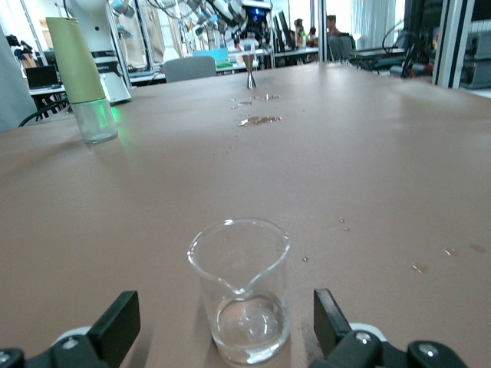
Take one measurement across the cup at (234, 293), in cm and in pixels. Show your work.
True span ≈ 5.8 cm
Edges: (204, 303), (285, 277)
Span in the image = √((285 - 204)² + (303 - 277)²) = 85 px
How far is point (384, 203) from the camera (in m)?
0.276
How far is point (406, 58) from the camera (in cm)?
95.7
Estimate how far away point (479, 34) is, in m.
0.662
